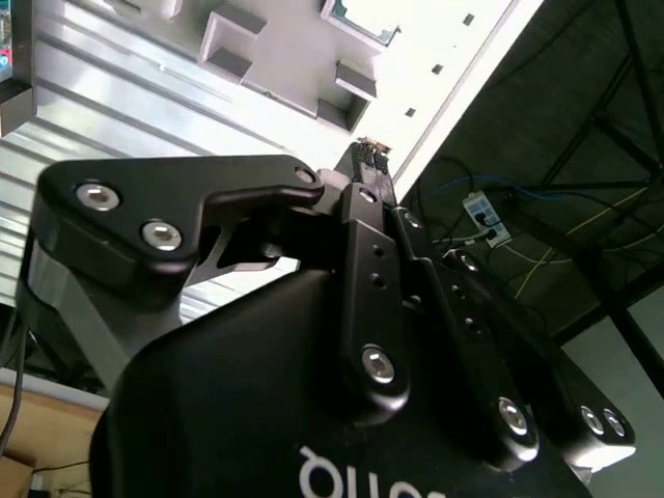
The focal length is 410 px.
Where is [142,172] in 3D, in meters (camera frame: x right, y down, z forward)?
(-0.039, -0.016, 0.086)

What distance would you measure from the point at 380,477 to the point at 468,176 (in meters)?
1.307

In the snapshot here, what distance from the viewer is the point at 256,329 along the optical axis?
0.242 feet

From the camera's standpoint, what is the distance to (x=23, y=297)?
0.277 feet

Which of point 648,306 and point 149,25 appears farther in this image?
point 648,306

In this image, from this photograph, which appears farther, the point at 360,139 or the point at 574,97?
the point at 574,97

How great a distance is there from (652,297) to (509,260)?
1.445ft

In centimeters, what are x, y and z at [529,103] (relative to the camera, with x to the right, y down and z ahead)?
(55.0, -39.7, 112.2)

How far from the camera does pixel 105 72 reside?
33.9cm

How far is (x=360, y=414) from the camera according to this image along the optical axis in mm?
66

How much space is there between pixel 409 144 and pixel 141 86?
0.773 ft

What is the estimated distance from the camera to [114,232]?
0.070 m

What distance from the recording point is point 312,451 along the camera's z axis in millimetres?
60

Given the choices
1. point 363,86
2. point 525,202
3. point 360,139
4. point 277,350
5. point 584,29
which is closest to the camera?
point 277,350

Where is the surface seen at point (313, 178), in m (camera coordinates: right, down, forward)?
(-0.005, -0.020, 0.123)

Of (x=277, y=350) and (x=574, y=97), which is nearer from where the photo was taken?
(x=277, y=350)

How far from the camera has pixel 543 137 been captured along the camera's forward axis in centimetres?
117.7

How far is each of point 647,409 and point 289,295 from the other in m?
1.689

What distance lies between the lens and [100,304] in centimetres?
7.1

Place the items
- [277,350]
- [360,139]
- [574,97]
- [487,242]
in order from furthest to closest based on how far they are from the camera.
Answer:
1. [487,242]
2. [574,97]
3. [360,139]
4. [277,350]

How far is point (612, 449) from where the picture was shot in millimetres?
89

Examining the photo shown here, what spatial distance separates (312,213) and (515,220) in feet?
4.495

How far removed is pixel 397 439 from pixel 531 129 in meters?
1.287
